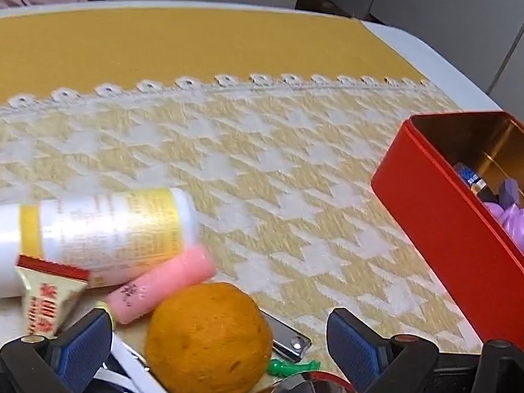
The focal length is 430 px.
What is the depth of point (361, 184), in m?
0.320
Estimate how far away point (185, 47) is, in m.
0.406
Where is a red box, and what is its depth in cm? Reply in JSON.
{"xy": [512, 300], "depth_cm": 21.6}
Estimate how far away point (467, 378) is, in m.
0.083
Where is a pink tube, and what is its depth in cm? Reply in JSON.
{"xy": [193, 266], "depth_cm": 19.4}
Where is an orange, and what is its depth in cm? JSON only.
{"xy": [210, 336], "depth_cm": 15.9}
